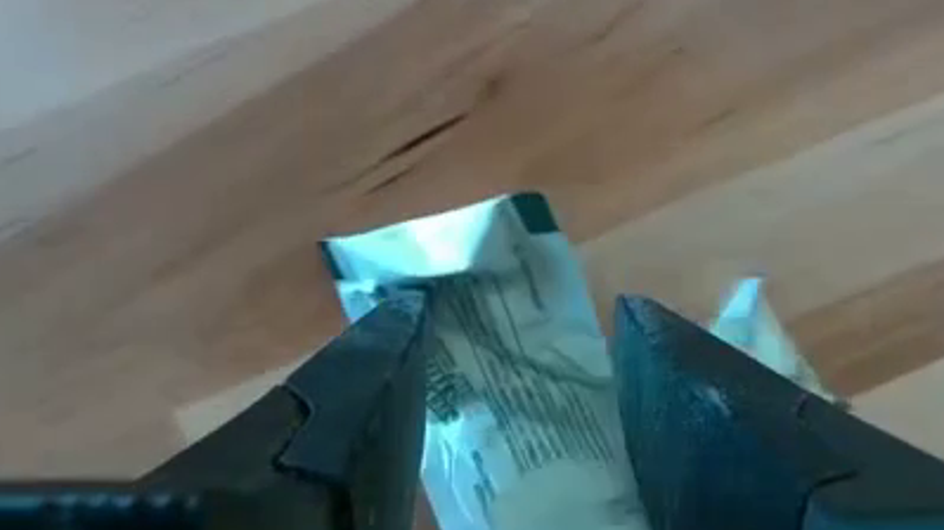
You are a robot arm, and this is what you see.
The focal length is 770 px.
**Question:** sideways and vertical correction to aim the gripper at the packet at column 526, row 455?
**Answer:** It needs 0.1 centimetres left and 1.4 centimetres down.

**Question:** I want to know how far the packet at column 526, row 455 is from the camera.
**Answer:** Its depth is about 10.6 centimetres.

